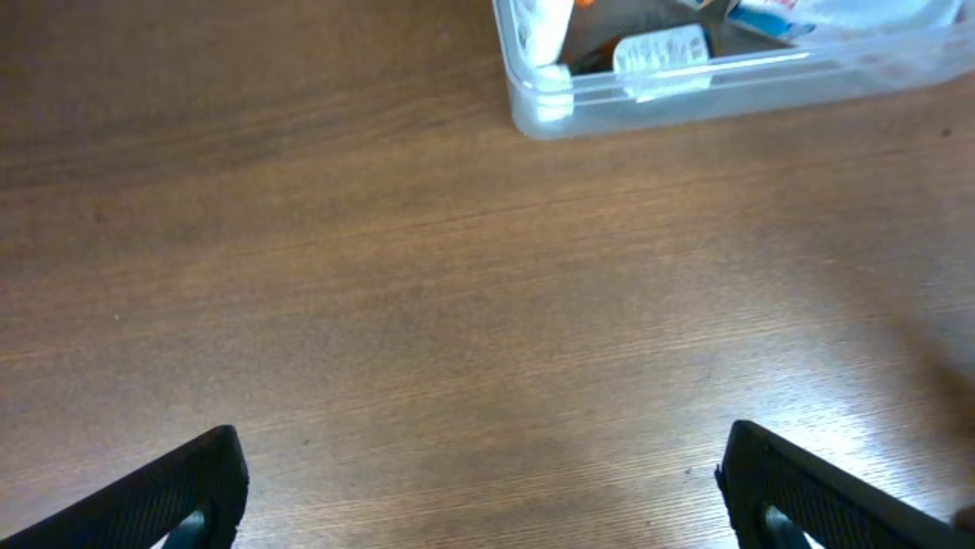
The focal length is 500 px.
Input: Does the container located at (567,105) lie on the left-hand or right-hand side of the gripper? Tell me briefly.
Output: Right, I think.
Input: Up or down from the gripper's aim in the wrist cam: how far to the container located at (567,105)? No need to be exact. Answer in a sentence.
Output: I'd say 4 cm up.
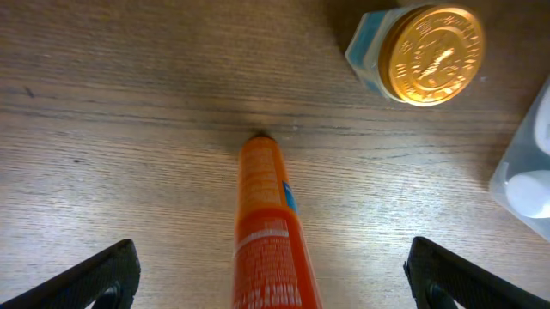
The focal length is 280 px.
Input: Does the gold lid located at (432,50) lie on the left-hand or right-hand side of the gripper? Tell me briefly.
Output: Right, I think.
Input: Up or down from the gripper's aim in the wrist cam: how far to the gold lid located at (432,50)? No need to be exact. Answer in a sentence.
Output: I'd say 6 cm up.
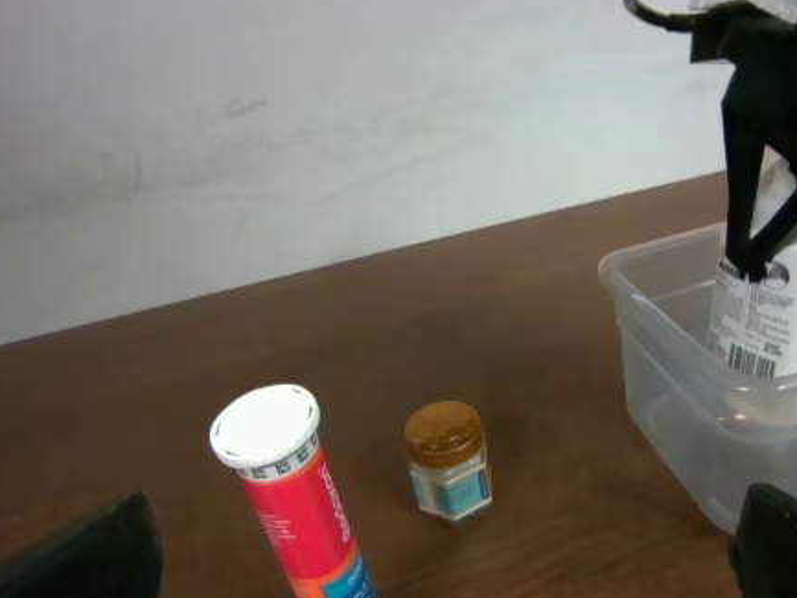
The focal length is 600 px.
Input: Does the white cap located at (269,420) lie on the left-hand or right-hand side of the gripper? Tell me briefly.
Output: Left, I think.
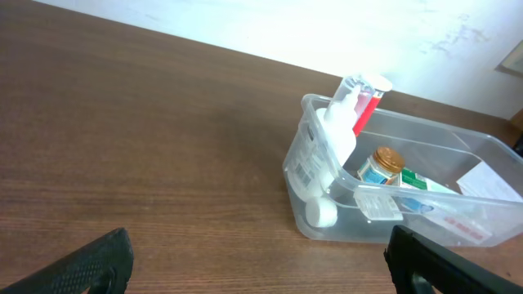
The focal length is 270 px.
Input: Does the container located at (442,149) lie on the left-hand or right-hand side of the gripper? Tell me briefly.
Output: Right, I think.
